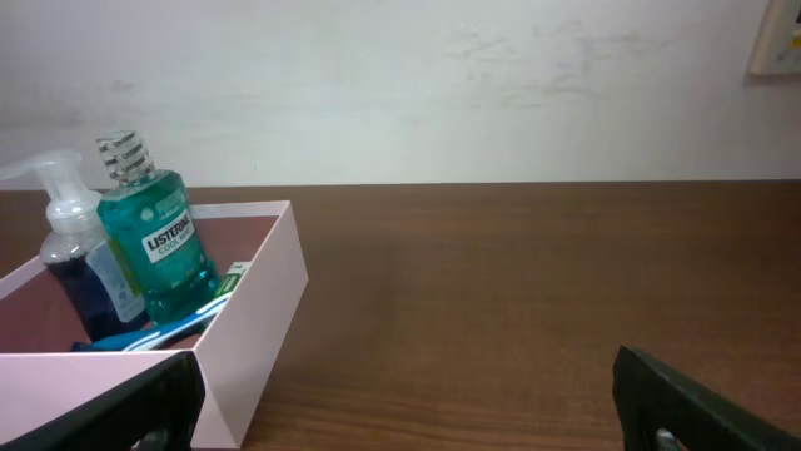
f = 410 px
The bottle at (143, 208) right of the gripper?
no
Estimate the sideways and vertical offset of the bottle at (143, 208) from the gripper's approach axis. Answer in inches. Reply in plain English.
The gripper should go 8.2 inches left and 2.1 inches down.
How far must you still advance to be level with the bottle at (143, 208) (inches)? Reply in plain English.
That'd be 9.1 inches.
